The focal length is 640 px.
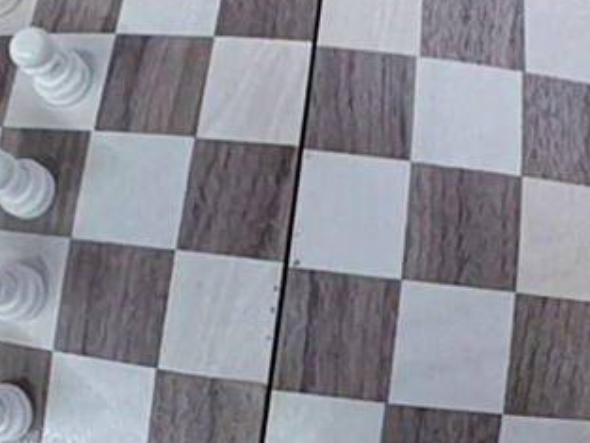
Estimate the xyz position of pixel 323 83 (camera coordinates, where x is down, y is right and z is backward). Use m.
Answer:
(-0.037, 0.008, -0.170)

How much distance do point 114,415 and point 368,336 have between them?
2.67 inches

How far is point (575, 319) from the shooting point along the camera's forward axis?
15.3cm

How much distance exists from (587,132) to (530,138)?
17 mm

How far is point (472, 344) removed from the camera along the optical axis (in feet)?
0.502

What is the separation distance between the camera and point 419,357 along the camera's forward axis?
15.3cm

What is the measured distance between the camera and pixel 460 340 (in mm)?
153

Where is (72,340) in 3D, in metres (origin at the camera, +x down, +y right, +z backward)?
(0.031, -0.058, -0.159)

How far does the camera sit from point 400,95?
0.168 m

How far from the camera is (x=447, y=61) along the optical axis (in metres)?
0.169

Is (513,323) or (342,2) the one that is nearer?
(513,323)

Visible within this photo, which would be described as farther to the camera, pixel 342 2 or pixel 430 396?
pixel 342 2

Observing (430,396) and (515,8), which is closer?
(430,396)

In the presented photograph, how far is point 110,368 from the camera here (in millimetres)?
157

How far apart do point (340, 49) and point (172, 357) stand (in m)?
0.093

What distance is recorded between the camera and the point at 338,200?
0.533ft

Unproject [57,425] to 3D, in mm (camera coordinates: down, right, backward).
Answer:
(53, -62, -154)

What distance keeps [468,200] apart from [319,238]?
4.0cm

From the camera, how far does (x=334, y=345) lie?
155 millimetres

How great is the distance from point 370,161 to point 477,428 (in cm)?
7.3

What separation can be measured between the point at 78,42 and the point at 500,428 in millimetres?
158
